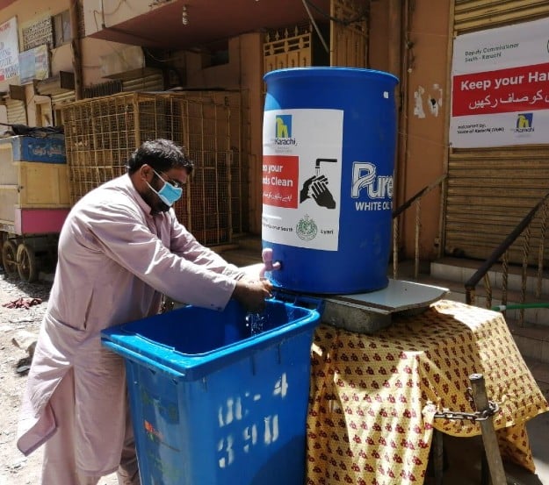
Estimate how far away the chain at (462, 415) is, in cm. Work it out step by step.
Edge pixels: (434, 417), (499, 408)
Actual span ≈ 20.8 cm
Span in the image = √((499 - 434)² + (417 - 408)²) = 66 px
Focal length ≈ 470 px
Distance from the camera = focal length × actual span / span in the image = 470 × 20.8 / 66 = 148.1 cm
